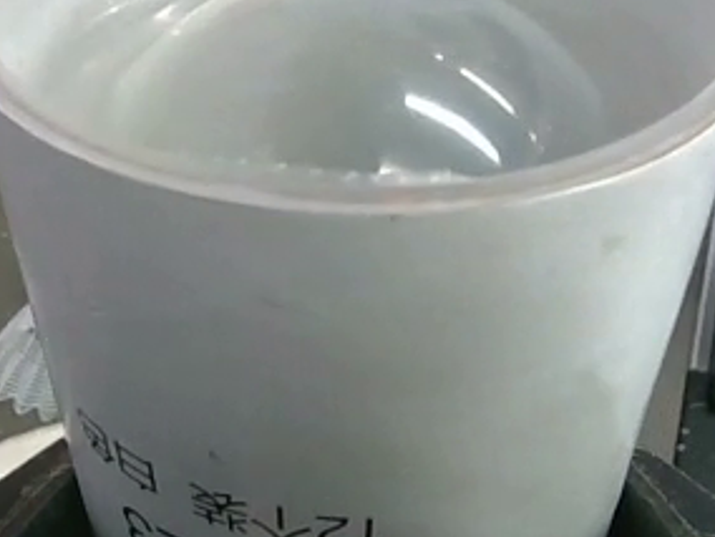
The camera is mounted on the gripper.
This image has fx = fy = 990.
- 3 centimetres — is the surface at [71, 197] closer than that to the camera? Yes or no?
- No.
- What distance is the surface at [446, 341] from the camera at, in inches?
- 2.9 inches.
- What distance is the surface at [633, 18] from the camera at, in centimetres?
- 9.6 centimetres.
